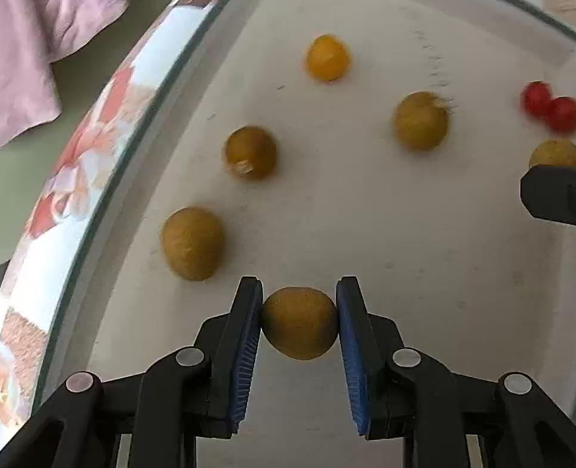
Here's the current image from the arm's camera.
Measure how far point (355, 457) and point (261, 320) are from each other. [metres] ~0.078 metres.
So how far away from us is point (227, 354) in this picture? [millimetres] ~85 millimetres.
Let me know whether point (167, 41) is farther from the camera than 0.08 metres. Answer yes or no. Yes.
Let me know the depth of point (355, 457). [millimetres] ~132 millimetres.
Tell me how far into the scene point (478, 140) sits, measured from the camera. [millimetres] ~166 millimetres.
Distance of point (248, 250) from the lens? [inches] ~6.0 inches.
